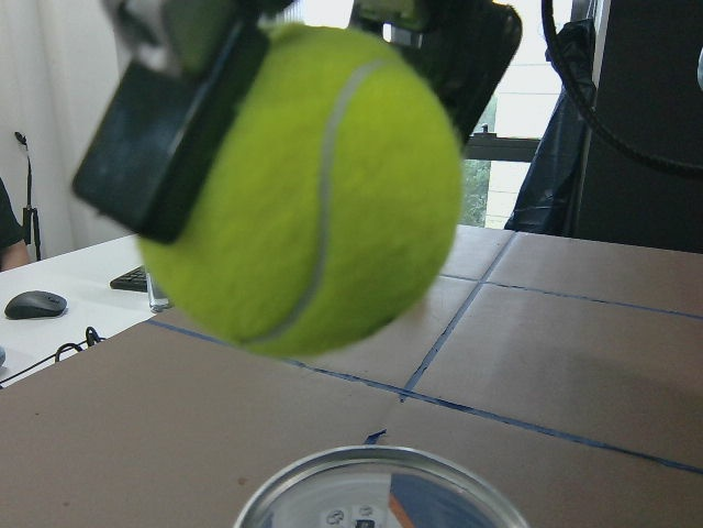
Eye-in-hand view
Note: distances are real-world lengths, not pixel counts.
The straight-line distance between the point at 603,314 and the point at 146,466 is 67 centimetres.
The segment joining the point at 683,391 and the point at 508,339 has a length of 21 centimetres.
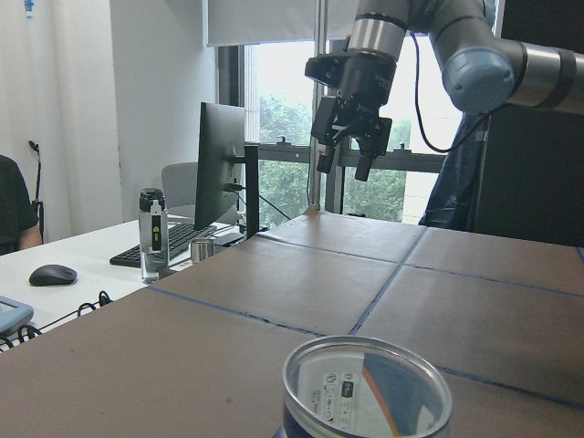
The straight-line distance between the point at 56,45 and the point at 410,358 is 263 centimetres.
The segment joining the point at 132,40 and the point at 330,64 has a length of 202 centimetres.
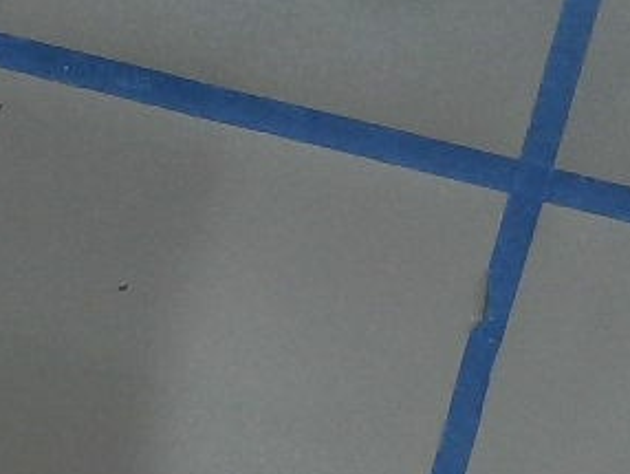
The straight-line distance between the point at 223,278 and the point at 27,102 is 8 centimetres.
The segment joining the point at 624,303 and the point at 69,281 has a length of 16 centimetres.
